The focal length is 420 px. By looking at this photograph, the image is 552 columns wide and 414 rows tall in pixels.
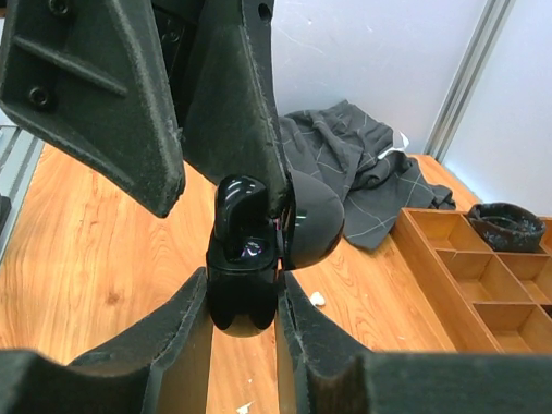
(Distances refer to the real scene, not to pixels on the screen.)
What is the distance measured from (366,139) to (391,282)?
0.249 meters

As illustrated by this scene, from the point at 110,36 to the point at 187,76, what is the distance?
0.046 m

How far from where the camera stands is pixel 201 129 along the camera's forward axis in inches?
6.29

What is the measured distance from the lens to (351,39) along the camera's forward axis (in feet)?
2.375

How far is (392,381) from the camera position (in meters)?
0.032

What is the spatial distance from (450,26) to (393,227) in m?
0.401

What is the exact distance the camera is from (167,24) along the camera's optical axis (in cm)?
16.1

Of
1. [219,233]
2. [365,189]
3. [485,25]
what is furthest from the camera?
[485,25]

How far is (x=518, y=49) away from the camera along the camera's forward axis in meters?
0.708

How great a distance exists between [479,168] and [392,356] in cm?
84.5

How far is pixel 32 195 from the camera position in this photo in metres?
0.534

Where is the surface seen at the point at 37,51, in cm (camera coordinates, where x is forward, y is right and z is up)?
(13.2, -7.5, 4.9)

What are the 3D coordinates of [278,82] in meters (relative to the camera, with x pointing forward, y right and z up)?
(0.735, 0.003, 0.213)

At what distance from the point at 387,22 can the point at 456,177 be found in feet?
1.071

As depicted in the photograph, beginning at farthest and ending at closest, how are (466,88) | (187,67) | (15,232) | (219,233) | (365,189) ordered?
(466,88)
(365,189)
(15,232)
(187,67)
(219,233)

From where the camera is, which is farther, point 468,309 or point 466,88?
point 466,88

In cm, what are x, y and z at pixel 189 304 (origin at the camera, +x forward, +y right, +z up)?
(10.7, -2.2, -2.5)

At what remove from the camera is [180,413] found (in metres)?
0.081

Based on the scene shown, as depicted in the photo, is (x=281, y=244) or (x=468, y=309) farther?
(x=468, y=309)

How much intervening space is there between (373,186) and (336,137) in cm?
9.4

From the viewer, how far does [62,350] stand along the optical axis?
36.2 centimetres

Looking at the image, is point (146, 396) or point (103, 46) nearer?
point (146, 396)

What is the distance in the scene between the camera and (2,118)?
657 mm
